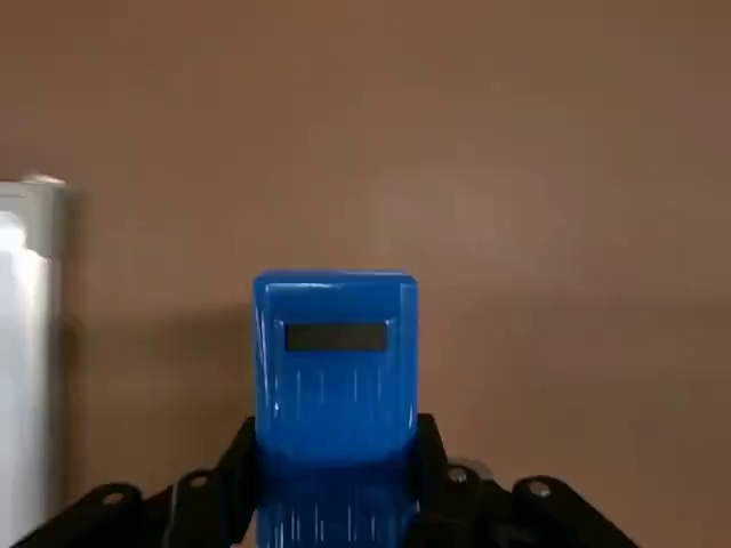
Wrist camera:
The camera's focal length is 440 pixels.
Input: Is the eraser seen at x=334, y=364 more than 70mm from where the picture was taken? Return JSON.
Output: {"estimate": true}
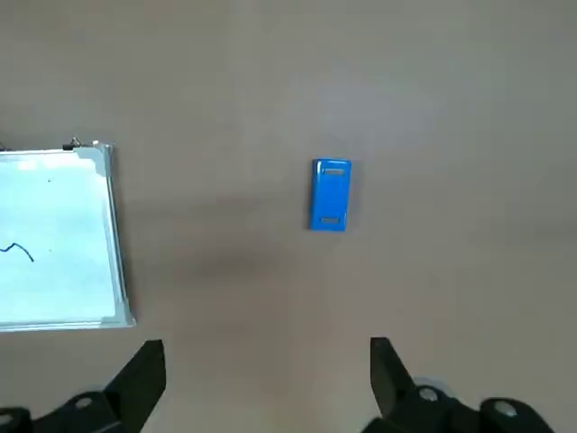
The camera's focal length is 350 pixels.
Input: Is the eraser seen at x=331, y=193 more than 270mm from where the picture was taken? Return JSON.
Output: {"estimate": true}
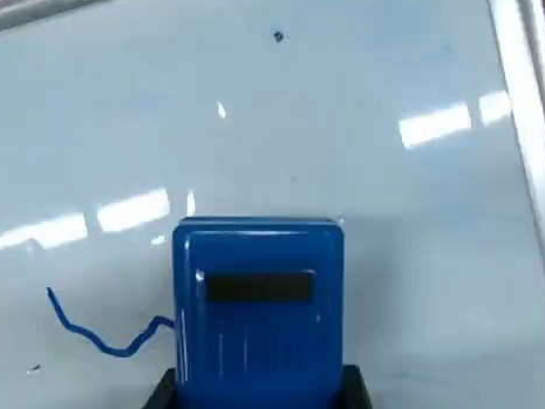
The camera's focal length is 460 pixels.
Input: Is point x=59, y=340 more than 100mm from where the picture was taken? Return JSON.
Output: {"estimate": true}
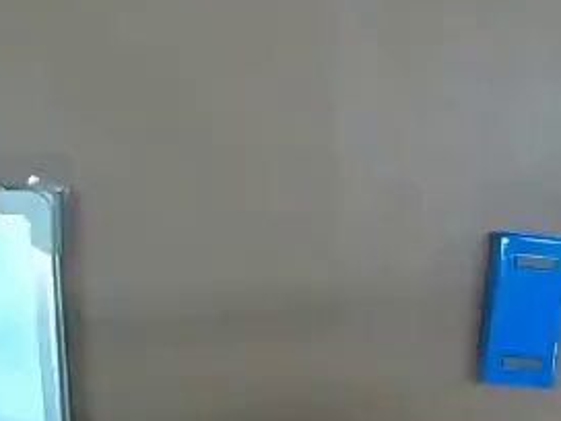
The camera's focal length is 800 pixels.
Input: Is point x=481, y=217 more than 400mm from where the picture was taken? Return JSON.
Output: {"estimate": true}
